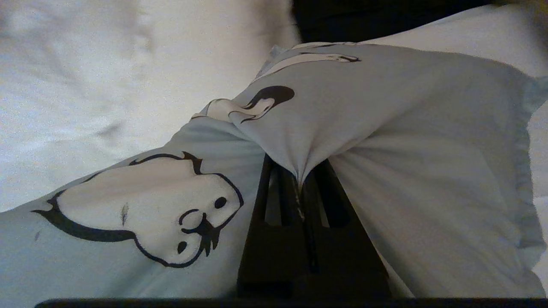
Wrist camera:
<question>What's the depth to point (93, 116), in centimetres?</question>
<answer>Around 77.3 centimetres</answer>
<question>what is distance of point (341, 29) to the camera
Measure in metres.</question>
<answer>Around 0.702 metres</answer>
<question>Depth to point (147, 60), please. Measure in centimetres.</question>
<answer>Around 66.9 centimetres</answer>
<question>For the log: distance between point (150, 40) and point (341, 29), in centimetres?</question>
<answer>Around 47.8 centimetres</answer>
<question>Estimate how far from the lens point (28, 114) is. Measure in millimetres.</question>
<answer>Around 782 millimetres</answer>
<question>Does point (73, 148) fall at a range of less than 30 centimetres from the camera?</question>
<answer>No</answer>
